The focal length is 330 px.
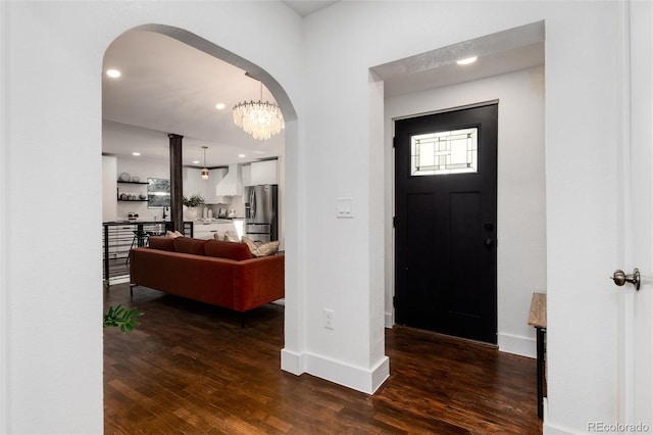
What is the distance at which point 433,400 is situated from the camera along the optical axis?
2.09 meters

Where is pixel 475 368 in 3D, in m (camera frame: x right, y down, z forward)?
(1.14, 1.14, 2.54)

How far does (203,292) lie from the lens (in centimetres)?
373

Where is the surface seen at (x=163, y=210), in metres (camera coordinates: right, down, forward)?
(-4.61, -0.19, 9.48)

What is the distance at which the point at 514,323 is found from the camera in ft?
9.37

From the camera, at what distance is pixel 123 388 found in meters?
2.25

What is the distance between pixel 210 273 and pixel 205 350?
0.97 metres

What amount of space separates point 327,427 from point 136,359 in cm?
175

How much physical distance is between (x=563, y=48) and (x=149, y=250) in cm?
471

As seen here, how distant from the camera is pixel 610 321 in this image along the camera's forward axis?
1.51m

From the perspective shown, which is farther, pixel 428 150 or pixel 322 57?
pixel 428 150

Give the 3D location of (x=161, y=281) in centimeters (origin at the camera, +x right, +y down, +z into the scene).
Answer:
(-208, 81, 423)

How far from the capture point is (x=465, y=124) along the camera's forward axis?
3053 mm

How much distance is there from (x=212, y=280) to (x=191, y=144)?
4170 millimetres

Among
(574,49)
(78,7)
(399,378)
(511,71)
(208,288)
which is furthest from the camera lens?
(208,288)

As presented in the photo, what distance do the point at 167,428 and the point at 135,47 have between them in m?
2.81

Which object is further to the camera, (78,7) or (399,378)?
(399,378)

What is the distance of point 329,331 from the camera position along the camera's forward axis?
2385 millimetres

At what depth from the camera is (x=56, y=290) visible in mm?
1238

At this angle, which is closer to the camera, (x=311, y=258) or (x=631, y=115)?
(x=631, y=115)

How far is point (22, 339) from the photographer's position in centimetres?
115

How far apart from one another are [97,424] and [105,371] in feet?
4.53

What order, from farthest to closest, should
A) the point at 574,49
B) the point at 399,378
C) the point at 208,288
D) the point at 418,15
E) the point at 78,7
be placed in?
the point at 208,288
the point at 399,378
the point at 418,15
the point at 574,49
the point at 78,7
